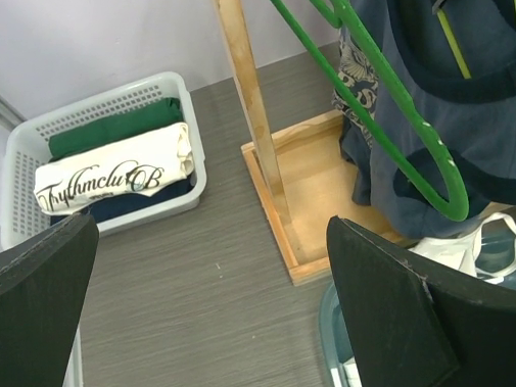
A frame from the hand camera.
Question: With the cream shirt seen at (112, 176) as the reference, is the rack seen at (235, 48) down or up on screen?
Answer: Up

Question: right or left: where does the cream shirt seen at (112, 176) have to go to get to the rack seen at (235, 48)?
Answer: Right

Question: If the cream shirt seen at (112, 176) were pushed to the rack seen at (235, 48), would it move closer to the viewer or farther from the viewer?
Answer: Closer

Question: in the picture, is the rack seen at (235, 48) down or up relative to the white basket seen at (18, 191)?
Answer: Up

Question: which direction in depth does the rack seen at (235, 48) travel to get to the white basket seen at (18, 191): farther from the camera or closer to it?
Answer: Farther

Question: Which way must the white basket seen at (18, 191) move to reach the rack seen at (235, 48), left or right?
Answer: Right

